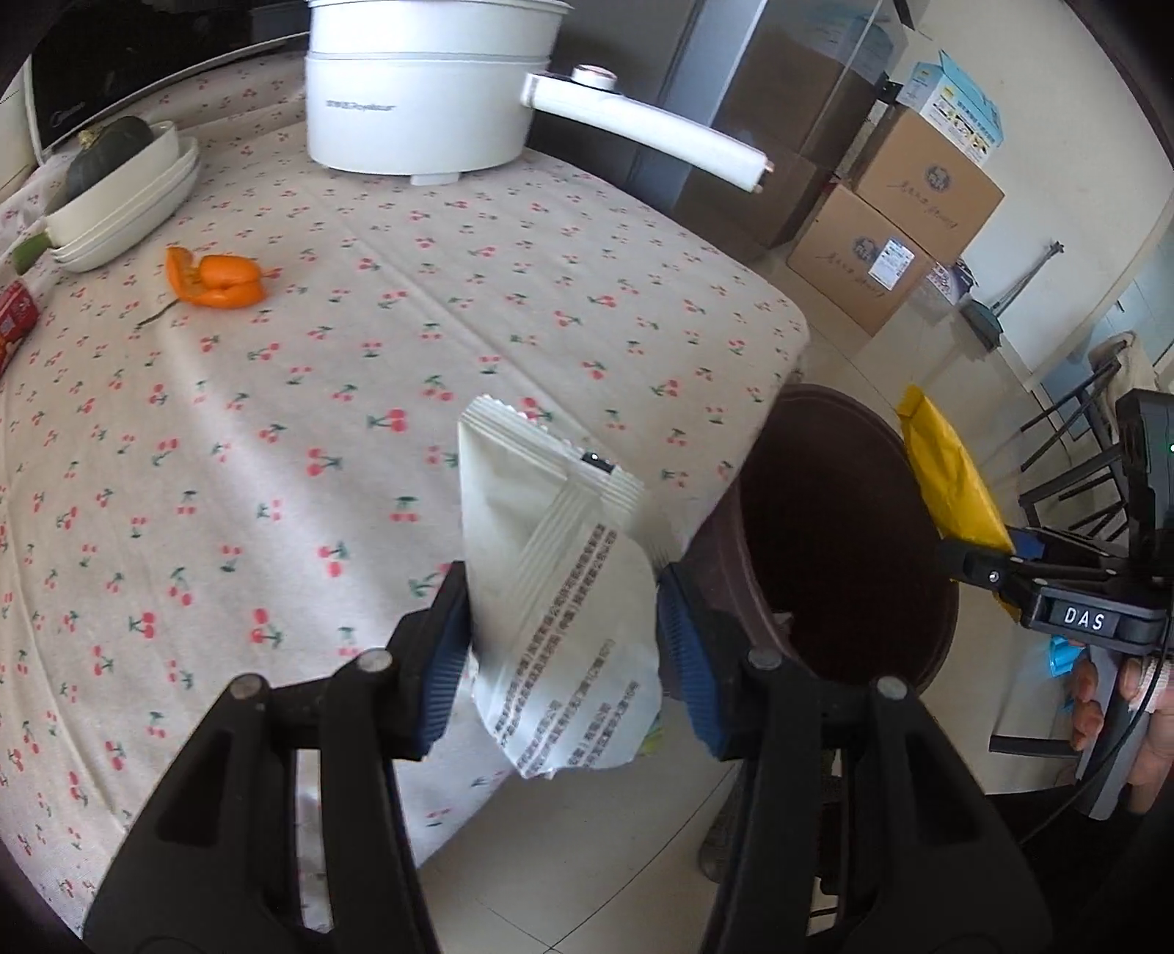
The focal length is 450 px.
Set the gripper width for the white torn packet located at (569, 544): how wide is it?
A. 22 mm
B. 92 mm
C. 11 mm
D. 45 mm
D.

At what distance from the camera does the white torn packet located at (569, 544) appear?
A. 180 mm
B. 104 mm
B.

